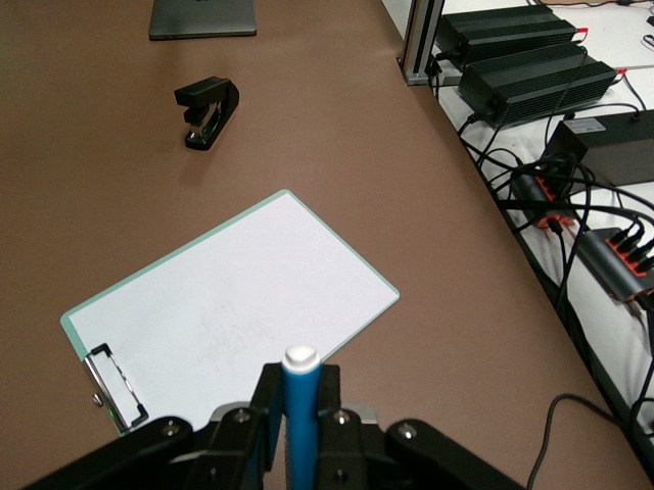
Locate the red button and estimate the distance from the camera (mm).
I don't see the red button anywhere in the frame.
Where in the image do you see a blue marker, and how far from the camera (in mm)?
x=300, y=412, 149 mm
